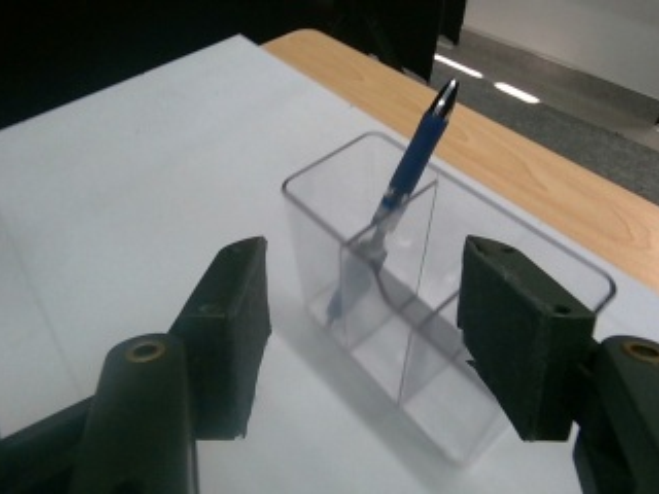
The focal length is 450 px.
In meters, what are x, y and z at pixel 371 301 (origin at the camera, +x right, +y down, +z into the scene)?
(0.018, 0.023, 0.187)

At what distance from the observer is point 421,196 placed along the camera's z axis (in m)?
0.209

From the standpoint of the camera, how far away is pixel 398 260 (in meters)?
0.234

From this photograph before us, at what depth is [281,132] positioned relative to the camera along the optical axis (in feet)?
1.290

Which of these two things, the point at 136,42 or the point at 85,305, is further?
the point at 136,42

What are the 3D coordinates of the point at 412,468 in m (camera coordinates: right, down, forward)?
(0.040, 0.107, 0.216)

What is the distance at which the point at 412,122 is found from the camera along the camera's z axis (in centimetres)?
42.8

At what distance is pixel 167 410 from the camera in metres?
0.055

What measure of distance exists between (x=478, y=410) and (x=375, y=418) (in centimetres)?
8.0

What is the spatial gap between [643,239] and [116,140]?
0.433 metres

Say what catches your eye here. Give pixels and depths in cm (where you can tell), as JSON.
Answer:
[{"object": "blue pen", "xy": [400, 186], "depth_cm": 20.8}, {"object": "clear divided holder", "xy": [445, 229]}]

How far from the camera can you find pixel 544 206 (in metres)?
0.351

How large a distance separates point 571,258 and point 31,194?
38.4cm

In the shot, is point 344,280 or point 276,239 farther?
point 276,239

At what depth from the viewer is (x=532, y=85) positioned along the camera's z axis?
5.151 feet

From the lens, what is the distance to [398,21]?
4.355ft

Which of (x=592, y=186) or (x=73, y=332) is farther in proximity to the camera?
(x=592, y=186)

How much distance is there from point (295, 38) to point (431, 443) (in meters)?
0.493
